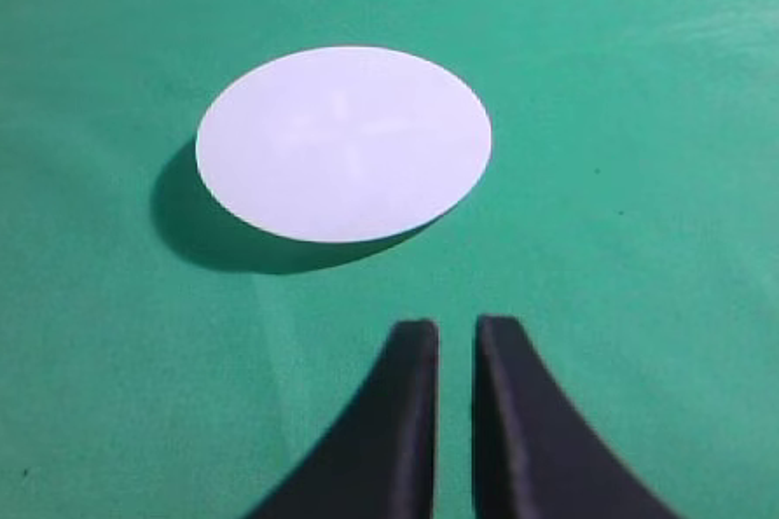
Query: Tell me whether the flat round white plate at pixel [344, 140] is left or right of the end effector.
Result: To line up with the flat round white plate at pixel [344, 140], the gripper must shift left.
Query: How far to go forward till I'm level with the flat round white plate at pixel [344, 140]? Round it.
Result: Measured along the approach axis, the fingertips are short of the flat round white plate at pixel [344, 140] by 23 cm.
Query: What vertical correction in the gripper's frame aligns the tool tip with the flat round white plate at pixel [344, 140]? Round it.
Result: The up/down move of the end effector in its own frame that lines it up with the flat round white plate at pixel [344, 140] is 5 cm down.
